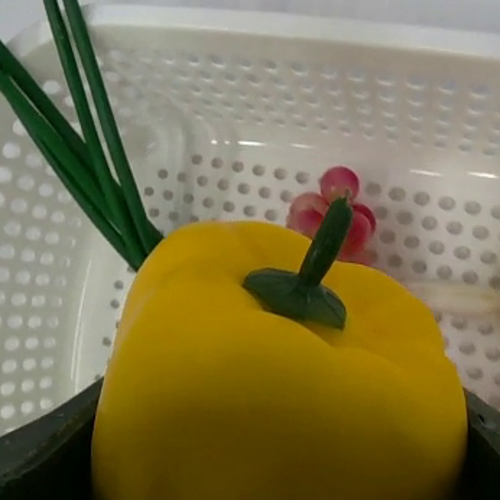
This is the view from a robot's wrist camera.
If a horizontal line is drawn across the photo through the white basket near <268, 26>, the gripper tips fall below it.
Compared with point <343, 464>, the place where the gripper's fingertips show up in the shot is higher.
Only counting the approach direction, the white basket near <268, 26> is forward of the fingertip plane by 127 mm.
